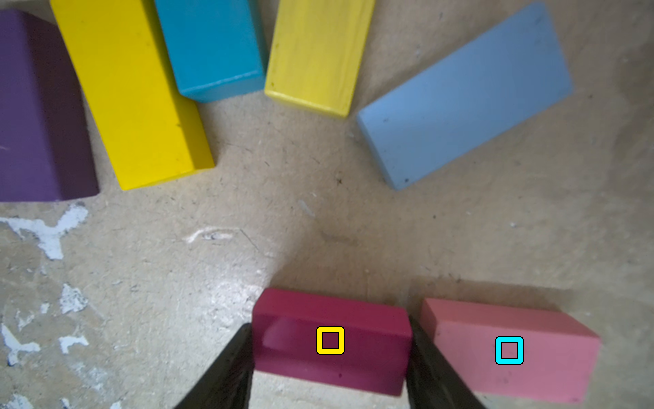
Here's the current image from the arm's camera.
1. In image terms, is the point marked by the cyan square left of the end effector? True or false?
False.
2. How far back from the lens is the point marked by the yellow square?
86 mm.
